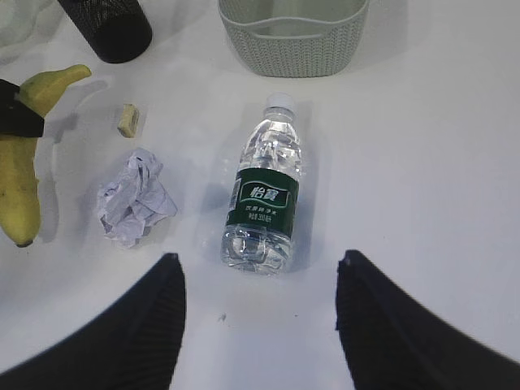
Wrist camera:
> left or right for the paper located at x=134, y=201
left
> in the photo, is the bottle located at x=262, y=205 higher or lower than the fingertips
higher
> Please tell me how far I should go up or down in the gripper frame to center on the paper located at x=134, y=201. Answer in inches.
down by 3.9 inches
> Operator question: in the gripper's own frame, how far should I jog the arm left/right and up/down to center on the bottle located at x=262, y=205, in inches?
right by 0.3 inches / down by 3.4 inches
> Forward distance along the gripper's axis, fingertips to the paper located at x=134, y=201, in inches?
approx. 9.3 inches
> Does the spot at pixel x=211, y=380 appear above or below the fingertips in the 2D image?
below
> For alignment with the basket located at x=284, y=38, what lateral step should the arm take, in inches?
right by 1.3 inches
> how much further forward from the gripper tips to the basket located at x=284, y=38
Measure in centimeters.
approx. 30.7 centimeters
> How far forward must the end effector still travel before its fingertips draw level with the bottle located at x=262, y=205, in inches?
approx. 7.8 inches
